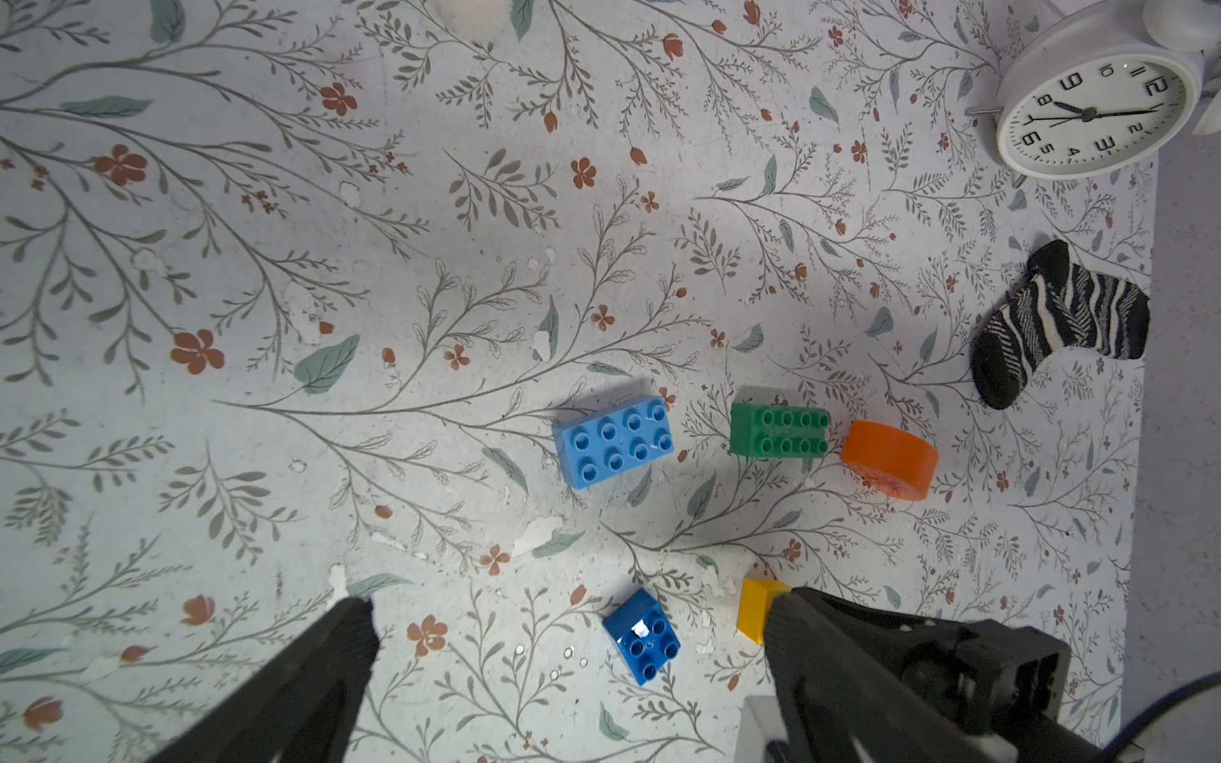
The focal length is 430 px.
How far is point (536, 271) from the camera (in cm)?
23.9
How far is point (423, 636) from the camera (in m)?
0.217
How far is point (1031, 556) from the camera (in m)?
0.394
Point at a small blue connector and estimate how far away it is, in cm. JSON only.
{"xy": [638, 626], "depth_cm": 23.9}
